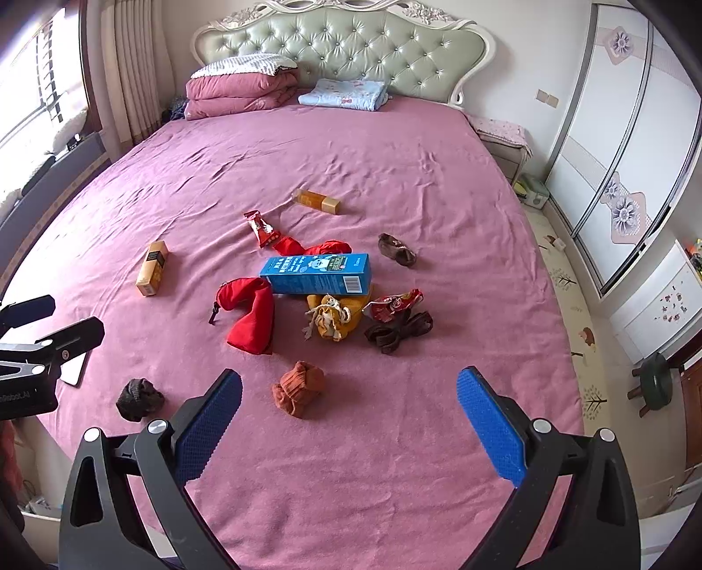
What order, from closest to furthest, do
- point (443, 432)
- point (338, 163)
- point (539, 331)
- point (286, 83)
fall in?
point (443, 432) < point (539, 331) < point (338, 163) < point (286, 83)

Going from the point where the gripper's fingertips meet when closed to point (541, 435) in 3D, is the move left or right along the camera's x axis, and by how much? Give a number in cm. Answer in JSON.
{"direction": "right", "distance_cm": 5.9}

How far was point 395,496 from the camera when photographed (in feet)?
0.890

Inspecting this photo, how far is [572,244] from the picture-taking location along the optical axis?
1.339 metres

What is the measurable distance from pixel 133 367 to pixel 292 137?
930mm

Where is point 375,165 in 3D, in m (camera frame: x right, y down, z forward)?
(0.082, -0.397, 0.758)

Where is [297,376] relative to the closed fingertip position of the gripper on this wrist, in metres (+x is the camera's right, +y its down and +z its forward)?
(-0.066, 0.066, 0.196)

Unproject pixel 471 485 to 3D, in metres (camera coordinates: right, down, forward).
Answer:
(0.168, 0.261, 0.272)

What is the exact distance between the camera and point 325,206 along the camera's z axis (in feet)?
1.937

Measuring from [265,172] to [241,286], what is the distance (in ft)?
1.651

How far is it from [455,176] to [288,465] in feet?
2.862

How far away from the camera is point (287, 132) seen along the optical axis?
940 millimetres

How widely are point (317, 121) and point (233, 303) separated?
1.029m

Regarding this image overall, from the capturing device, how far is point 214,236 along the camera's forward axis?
0.543 m

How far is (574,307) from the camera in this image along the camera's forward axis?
3.731ft

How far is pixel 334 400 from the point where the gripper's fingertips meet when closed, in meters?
0.252

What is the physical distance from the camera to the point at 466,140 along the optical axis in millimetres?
1015

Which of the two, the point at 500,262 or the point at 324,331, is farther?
the point at 500,262

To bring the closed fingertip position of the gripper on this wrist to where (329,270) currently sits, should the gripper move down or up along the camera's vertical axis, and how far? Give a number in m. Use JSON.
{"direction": "up", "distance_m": 0.072}

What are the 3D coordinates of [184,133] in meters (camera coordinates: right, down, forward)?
(-0.891, -0.874, 1.069)

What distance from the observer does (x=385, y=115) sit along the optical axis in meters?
1.128

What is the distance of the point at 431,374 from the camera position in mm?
379

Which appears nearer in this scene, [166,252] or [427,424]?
[427,424]

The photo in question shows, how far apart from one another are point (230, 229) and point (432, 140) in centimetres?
87.8

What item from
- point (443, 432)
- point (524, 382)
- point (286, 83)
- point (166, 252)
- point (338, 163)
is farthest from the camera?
point (286, 83)

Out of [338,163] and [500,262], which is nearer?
[500,262]

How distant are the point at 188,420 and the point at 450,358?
394mm
